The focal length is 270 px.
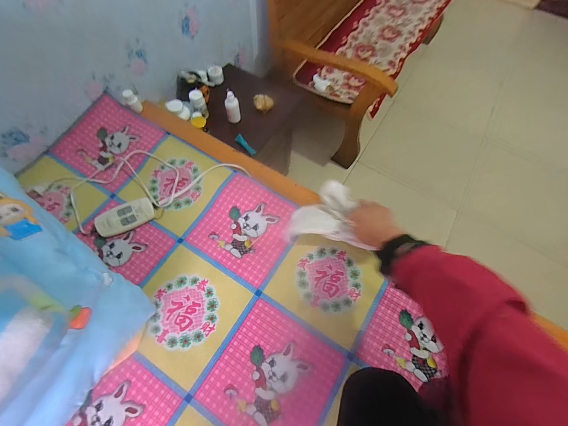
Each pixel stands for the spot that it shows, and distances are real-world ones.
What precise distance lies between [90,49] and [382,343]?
2.955ft

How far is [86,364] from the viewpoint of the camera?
1.303 feet

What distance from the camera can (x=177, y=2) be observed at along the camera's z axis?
2.388 feet

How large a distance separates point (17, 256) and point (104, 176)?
374 millimetres

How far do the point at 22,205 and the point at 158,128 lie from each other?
0.386 meters

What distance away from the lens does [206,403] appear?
1.543 feet

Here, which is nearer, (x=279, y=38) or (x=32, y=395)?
(x=32, y=395)

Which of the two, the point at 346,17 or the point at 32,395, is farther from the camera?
the point at 346,17

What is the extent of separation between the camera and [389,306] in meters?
0.557

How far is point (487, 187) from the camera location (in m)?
1.676

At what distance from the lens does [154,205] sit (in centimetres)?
61.8

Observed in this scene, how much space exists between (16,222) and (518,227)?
6.814 ft

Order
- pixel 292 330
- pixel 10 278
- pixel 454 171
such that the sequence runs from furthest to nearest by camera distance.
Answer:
pixel 454 171 > pixel 292 330 > pixel 10 278

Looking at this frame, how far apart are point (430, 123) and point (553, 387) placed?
2011 millimetres

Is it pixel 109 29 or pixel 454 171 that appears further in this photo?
pixel 454 171

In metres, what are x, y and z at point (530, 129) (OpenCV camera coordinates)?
(1.382, -0.468, 1.488)

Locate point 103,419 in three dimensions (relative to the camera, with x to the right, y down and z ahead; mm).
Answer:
(-308, 352, 453)

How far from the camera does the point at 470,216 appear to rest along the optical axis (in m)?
1.782

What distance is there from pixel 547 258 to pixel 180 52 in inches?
77.65

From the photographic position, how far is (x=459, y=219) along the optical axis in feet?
6.022

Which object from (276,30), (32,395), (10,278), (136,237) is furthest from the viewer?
(276,30)

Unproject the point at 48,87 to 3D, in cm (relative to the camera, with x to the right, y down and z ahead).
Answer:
(-51.2, -27.2, 57.8)

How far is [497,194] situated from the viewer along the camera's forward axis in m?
1.618
